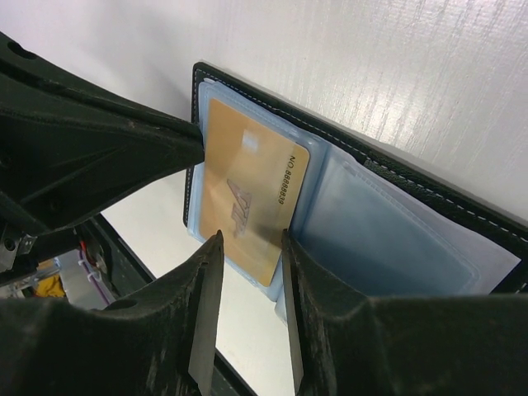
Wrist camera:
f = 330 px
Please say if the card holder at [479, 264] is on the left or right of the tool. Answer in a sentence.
Relative to my fingers, the card holder at [479, 264] is on my right.

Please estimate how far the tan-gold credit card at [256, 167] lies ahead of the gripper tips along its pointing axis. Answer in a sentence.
Along the gripper's pointing direction, the tan-gold credit card at [256, 167] lies ahead of the fingertips by 2.1cm.

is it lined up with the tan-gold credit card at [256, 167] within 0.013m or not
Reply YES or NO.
NO

